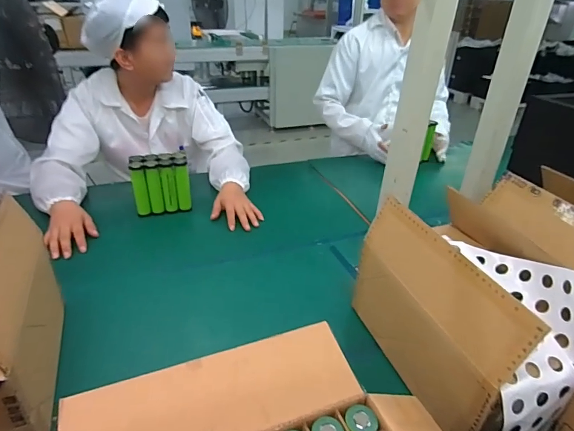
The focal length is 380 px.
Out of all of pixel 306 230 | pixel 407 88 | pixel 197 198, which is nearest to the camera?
pixel 407 88

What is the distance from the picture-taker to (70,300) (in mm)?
709

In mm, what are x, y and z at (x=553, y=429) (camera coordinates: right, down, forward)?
(344, 276, 487)

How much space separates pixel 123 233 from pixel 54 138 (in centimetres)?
41.6

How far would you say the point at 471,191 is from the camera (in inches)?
28.96

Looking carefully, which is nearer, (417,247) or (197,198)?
(417,247)

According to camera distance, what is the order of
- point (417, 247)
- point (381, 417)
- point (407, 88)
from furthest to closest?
point (407, 88) > point (417, 247) > point (381, 417)

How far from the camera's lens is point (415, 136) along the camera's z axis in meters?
0.623

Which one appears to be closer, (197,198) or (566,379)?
(566,379)

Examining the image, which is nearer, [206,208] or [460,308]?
[460,308]

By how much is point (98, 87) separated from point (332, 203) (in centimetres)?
78.5

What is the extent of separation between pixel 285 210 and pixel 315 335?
598 millimetres

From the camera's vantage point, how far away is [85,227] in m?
0.871

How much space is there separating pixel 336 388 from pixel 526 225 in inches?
18.22

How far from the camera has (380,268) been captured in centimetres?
60.6

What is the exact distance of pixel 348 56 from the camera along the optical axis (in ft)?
4.388

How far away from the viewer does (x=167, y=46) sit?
1.056 metres

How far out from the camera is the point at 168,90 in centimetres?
118.1

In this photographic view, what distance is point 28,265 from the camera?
54.7 cm

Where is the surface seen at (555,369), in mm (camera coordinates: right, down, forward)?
(318, 182, 446)

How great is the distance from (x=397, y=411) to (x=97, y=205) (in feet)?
2.923

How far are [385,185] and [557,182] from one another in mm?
336

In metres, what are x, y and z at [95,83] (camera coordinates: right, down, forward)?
(-0.574, -0.395, 1.133)
